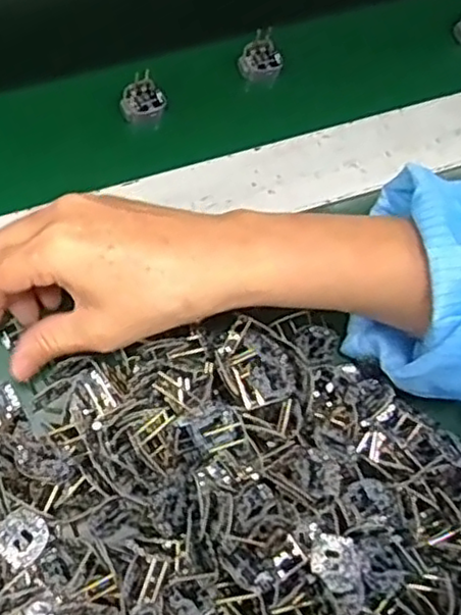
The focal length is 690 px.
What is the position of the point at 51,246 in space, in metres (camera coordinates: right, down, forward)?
(-0.081, -0.028, 0.301)

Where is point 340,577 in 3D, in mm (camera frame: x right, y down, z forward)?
(47, 123, 343)

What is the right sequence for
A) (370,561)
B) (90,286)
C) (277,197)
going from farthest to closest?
(277,197), (370,561), (90,286)

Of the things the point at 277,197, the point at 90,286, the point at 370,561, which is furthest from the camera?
the point at 277,197

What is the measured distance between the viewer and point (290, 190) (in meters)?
0.432

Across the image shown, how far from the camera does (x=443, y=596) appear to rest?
36.3cm

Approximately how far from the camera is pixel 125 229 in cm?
31.0

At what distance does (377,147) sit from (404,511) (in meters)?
0.218

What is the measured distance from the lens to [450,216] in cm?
34.5

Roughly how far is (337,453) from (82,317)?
13.8cm

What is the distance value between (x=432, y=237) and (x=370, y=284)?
37 mm

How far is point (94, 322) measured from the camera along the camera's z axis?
32.0cm

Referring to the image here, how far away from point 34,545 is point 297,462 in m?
0.132

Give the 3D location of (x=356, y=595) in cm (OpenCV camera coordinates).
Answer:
(5.4, 12.9, 34.2)

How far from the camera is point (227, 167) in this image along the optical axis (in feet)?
1.397

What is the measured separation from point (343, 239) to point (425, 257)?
0.037 metres

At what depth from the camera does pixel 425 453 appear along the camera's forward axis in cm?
38.9

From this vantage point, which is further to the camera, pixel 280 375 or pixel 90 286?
pixel 280 375

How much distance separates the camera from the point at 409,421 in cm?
38.8

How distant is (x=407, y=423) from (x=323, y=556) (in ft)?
0.280

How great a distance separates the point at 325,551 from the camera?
1.135ft

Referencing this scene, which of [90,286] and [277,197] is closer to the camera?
[90,286]
